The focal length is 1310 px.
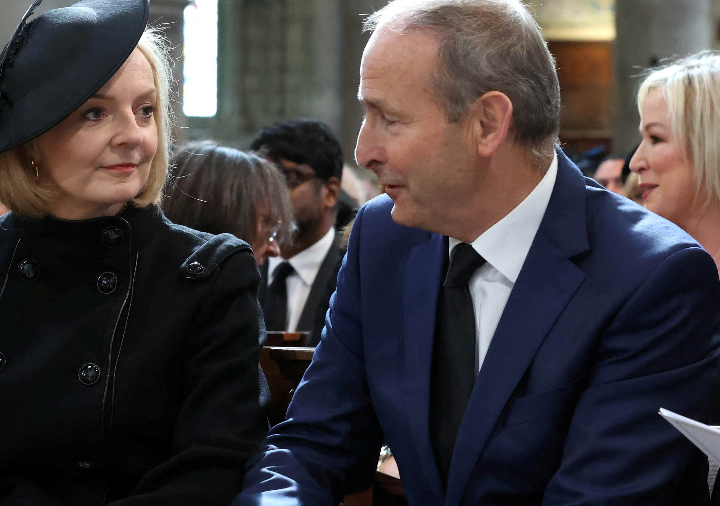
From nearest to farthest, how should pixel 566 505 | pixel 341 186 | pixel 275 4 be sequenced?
1. pixel 566 505
2. pixel 341 186
3. pixel 275 4

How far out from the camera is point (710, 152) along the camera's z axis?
3.72 meters

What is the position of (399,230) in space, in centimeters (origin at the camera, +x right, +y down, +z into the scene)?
(7, -4, 246)

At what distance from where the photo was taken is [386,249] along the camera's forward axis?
96.1 inches

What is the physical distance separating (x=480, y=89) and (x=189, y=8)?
18.0 m

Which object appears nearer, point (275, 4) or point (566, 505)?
point (566, 505)

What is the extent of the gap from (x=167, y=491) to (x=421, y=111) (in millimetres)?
802

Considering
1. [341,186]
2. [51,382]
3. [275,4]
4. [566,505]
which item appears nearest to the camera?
[566,505]

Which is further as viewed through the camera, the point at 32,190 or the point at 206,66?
the point at 206,66

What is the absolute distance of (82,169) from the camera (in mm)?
2481

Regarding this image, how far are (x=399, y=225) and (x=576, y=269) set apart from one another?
1.35ft

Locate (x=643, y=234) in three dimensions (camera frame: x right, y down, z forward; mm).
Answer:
(466, -30, 2198)

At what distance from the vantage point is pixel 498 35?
2.25 meters

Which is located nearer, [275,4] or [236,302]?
[236,302]

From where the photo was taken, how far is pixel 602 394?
2.08 m

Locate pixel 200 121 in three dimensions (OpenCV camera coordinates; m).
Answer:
(-2.44, -2.02, 20.08)

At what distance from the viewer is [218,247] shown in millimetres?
2512

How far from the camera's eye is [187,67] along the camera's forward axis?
20069 mm

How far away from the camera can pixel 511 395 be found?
7.00 ft

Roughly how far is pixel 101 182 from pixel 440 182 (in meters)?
0.68

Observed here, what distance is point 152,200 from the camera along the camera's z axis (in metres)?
2.60

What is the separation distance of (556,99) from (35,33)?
99cm

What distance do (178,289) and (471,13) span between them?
0.74 meters
